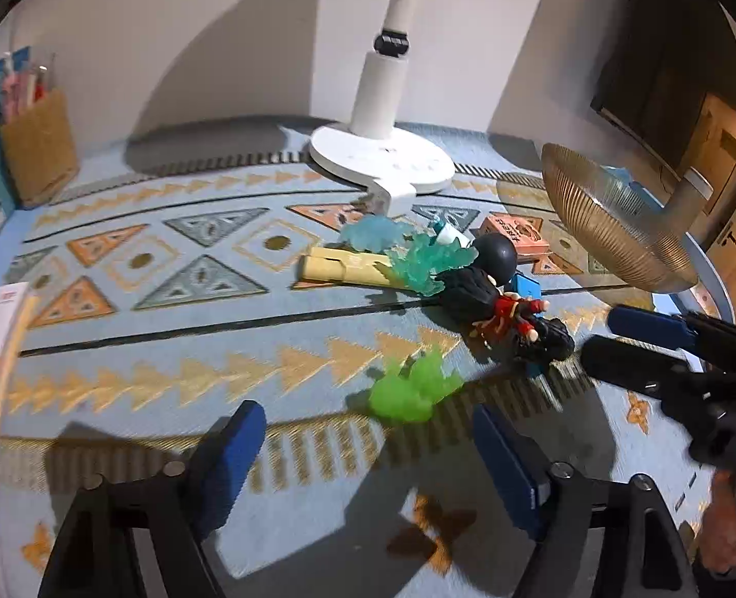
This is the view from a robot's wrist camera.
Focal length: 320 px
**Question:** The surface at (209, 114) or the surface at (333, 314), which one's closer? Reply in plain English.
**Answer:** The surface at (333, 314).

**Question:** How far is the surface at (285, 175) from the surface at (462, 482) (millimeters)? A rough figure will do. Reply in plain English.
**Answer:** My estimate is 271 millimetres.

**Question:** What's the camera-distance offset of the surface at (285, 175) beyond the surface at (342, 333) (millimeters)? A rough figure will do. Reply in plain English.
**Answer:** By about 97 millimetres.

**Question:** What depth does the camera see the surface at (462, 482) at (millimeters)? A rough figure will do. Reply in plain English.
**Answer:** About 126 millimetres.

**Question:** Kindly provide the distance between the surface at (333, 314) and the surface at (424, 217). Use millimeters. A rough figure will do. Reply in plain English.
**Answer:** Best guess: 134 millimetres.

**Question:** Would you say the surface at (118, 465) is behind the surface at (424, 217), depth-wise, from the camera's view? Reply YES or NO.
**Answer:** NO.

